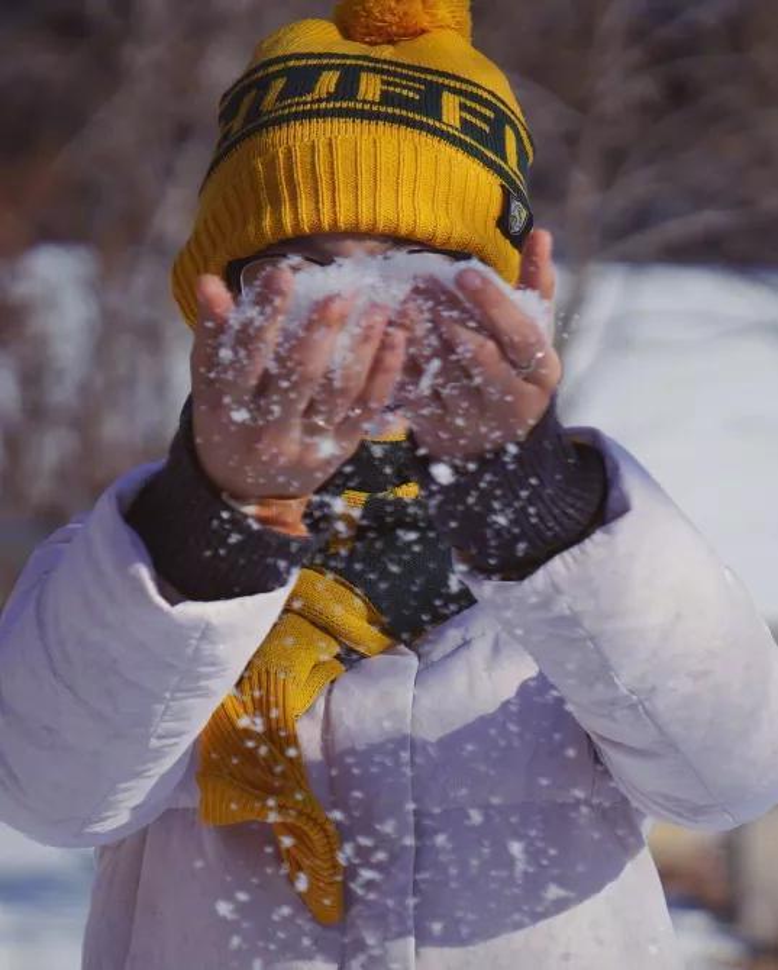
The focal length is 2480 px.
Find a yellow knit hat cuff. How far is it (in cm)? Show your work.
Pixel: (345, 200)
Edge pixels: (197, 218), (502, 189)
Span in the image = √((502 - 197)² + (218 - 189)²) = 306 px
Actual span ≈ 21.5 cm
Distance from the camera = focal length × actual span / span in the image = 2480 × 21.5 / 306 = 174.2 cm
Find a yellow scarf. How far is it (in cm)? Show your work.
Pixel: (271, 727)
Edge pixels: (306, 905), (349, 492)
Span in the image = √((349 - 306)² + (905 - 492)²) = 415 px
Actual span ≈ 26.4 cm
Distance from the camera = focal length × actual span / span in the image = 2480 × 26.4 / 415 = 157.8 cm
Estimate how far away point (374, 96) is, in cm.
178.8
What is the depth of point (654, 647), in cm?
147.0
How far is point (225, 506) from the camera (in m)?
1.418
